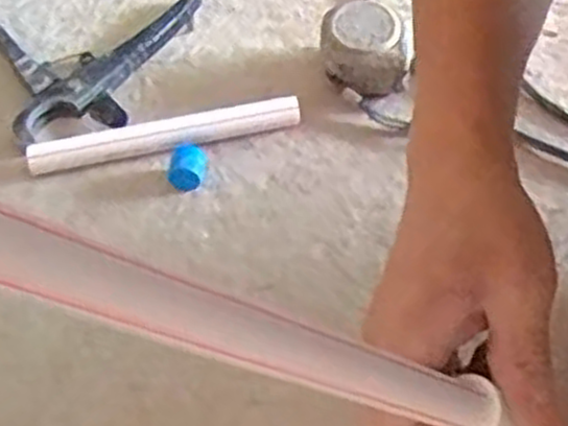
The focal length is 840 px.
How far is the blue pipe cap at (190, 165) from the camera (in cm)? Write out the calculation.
Opposite edges: (187, 144), (187, 192)
True span ~ 3.1 cm
Apparent span = 192 - 144 = 48 px
Depth = focal length * true span / apparent span = 840 * 3.1 / 48 = 54.2 cm
